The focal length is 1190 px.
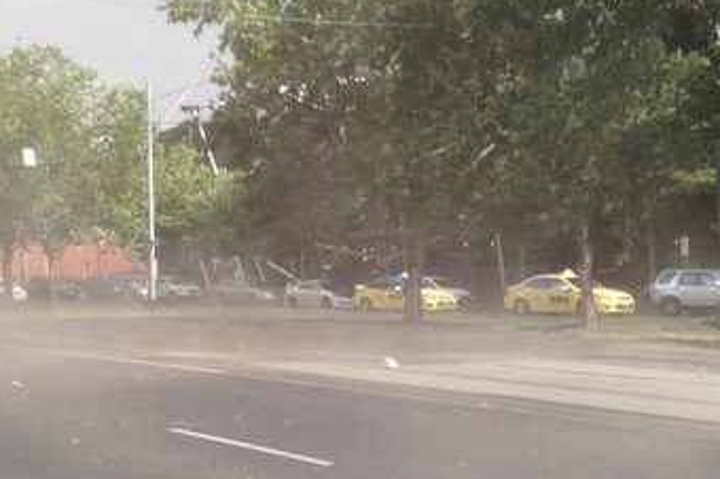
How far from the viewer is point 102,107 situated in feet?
146

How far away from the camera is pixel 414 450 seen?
10470mm

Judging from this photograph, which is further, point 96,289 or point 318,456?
point 96,289

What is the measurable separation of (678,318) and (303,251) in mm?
26285

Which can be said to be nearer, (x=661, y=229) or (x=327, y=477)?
(x=327, y=477)

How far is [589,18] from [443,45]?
24.6 feet

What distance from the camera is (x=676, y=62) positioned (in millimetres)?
26325

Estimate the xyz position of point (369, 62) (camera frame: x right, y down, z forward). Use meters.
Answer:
(0.25, -4.57, 30.57)

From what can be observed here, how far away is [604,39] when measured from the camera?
74.4 feet

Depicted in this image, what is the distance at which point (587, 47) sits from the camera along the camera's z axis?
23458 millimetres

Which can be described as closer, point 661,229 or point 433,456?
point 433,456

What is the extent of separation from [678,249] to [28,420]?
39.5 meters

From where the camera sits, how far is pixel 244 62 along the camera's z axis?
3141 centimetres

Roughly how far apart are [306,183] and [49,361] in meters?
14.1

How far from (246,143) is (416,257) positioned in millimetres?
5915

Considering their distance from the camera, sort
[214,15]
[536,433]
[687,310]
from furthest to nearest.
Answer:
[687,310] → [214,15] → [536,433]

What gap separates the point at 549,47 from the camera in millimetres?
23514

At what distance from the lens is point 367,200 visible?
108 ft

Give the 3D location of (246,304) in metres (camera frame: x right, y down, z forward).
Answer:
(-5.07, 2.88, 53.19)

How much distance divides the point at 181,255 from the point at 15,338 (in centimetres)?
4176

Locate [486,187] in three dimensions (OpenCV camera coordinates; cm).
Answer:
(330, -137, 3125)

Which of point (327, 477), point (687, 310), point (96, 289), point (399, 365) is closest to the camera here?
point (327, 477)

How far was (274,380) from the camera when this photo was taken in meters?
16.8
